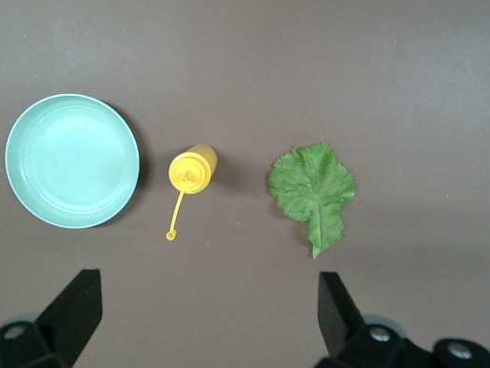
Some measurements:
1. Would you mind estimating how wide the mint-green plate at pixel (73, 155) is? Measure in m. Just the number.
0.198
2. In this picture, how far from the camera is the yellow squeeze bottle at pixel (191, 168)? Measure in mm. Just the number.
407
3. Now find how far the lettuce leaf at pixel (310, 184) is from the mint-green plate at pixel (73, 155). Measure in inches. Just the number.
14.1
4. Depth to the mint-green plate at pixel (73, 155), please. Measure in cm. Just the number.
55.7
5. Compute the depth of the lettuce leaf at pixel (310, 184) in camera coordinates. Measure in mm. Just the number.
551
